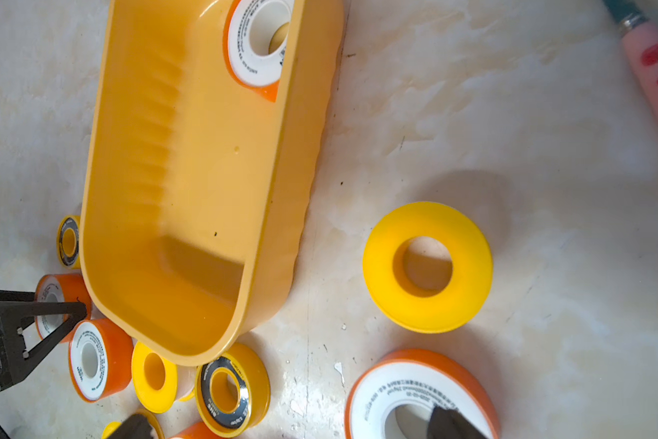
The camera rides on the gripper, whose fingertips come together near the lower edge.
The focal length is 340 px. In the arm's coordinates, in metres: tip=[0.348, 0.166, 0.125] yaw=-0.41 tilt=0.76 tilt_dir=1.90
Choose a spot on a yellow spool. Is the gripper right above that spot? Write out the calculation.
Yellow spool: at (428, 266)
Going straight down, the gripper lands at: (389, 359)
Error right in the image ≈ 0.015 m
Error up in the image ≈ 0.045 m
Image right, in the arm's axes = (cos(yaw), sin(yaw)) = (cos(-0.41), sin(-0.41)) = (0.917, -0.399)
Image up, in the arm's axes = (-sin(yaw), cos(yaw)) = (0.399, 0.917)
Move = error right · image right + error up · image up = 0.015 · (0.917, -0.399) + 0.045 · (0.399, 0.917) = (0.032, 0.035) m
New position = tip + move = (0.348, 0.166) + (0.032, 0.035) = (0.380, 0.201) m
Distance to move = √(0.032² + 0.035²) = 0.047 m
Lined up (within 0.02 m)? 0.047 ≥ 0.02, so no
